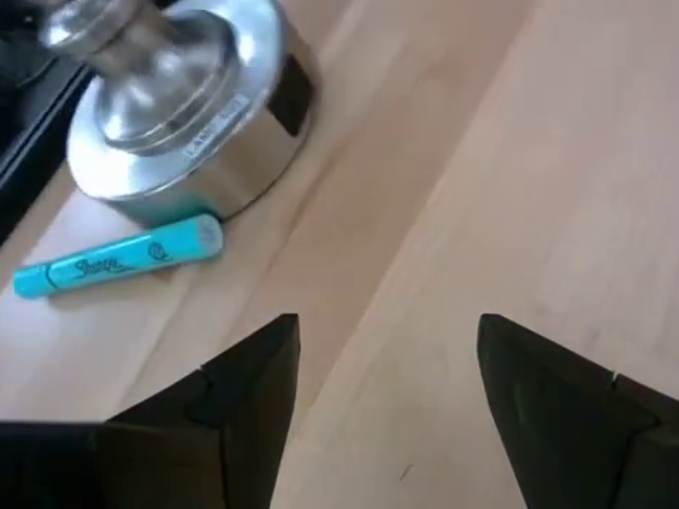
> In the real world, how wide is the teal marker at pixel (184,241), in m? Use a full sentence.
Measured across, the teal marker at pixel (184,241) comes to 0.016 m.
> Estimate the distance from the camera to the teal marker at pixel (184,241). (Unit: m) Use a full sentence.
From the lens, the teal marker at pixel (184,241) is about 0.191 m away.
